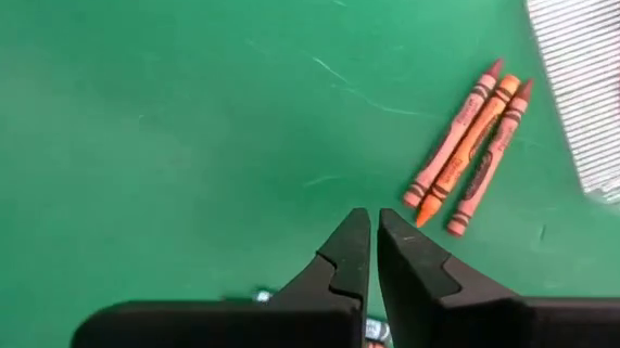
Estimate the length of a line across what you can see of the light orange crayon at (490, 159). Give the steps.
True span ≈ 9.1 cm
Edge pixels: (453, 234), (530, 80)
Apparent span = √((530 − 453)² + (234 − 80)²) = 172 px
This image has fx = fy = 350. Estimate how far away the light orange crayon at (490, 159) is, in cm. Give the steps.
Distance from the camera = focal length × true span ÷ apparent span = 350 × 9.1 ÷ 172 = 18.5 cm
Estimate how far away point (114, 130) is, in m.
0.180
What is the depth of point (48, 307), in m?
0.182
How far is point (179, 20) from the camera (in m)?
0.180
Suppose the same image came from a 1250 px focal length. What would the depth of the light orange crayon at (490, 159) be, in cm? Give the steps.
Distance from the camera = focal length × true span ÷ apparent span = 1250 × 9.1 ÷ 172 = 66.1 cm
